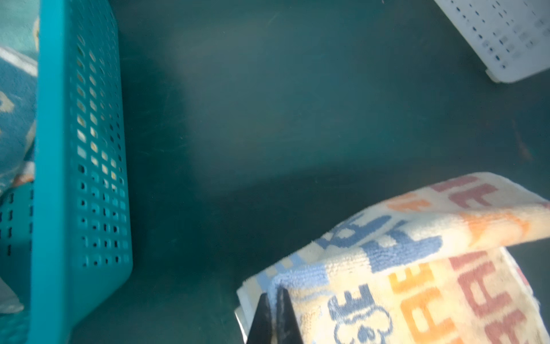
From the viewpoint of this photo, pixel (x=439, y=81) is 231mm away.
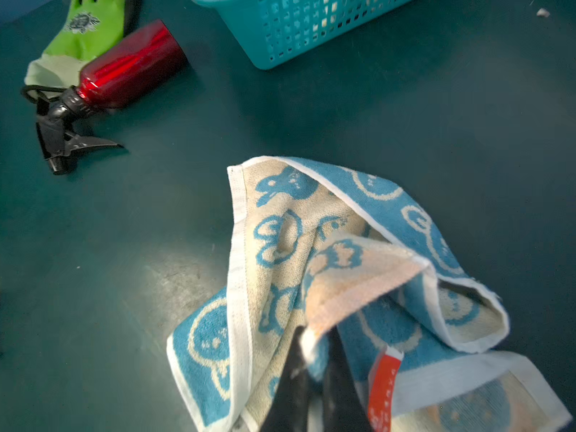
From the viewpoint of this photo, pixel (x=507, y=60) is 230mm away.
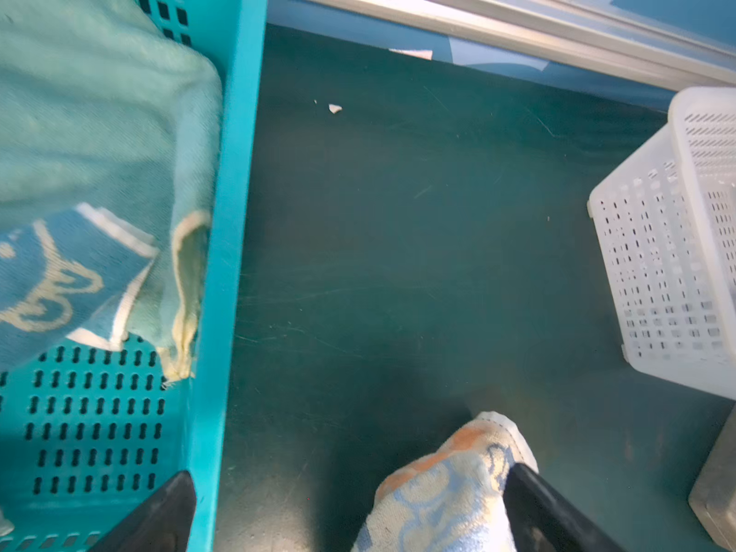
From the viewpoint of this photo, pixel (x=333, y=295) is 253mm away.
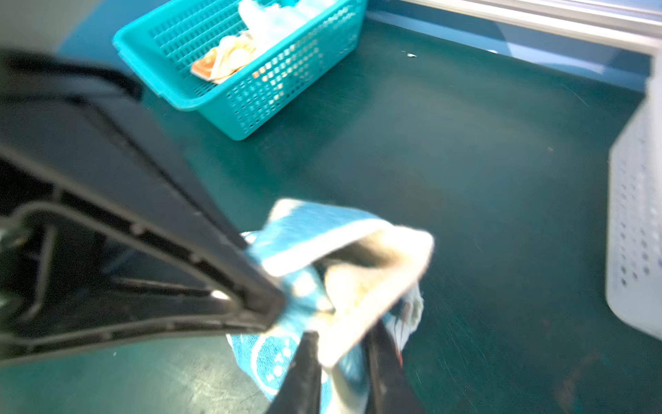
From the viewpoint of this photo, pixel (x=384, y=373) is 61mm away.
